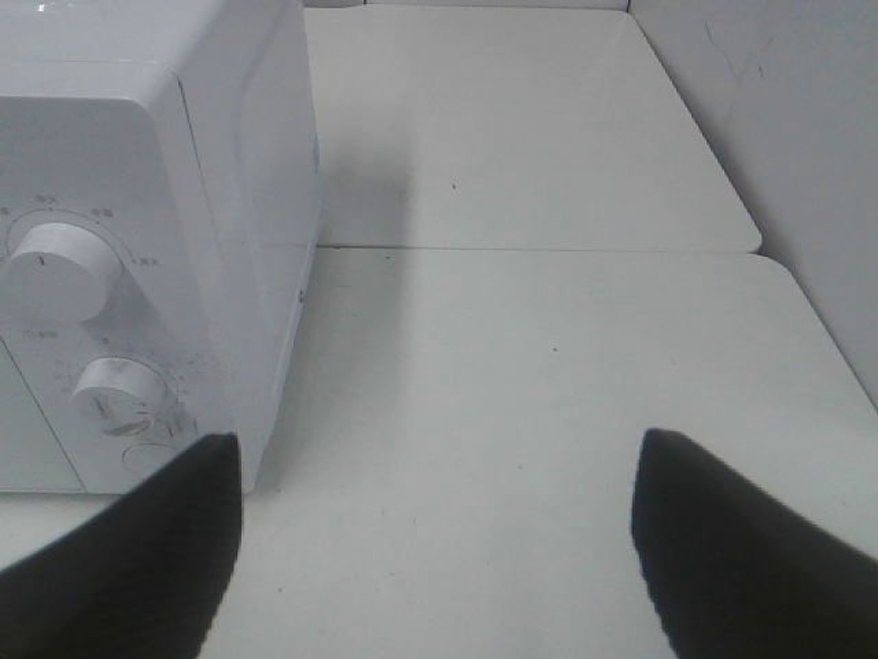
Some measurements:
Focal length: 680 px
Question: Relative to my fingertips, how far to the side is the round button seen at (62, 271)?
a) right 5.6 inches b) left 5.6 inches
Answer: b)

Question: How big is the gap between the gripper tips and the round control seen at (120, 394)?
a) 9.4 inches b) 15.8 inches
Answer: a)

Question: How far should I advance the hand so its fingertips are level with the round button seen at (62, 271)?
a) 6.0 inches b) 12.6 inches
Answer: a)

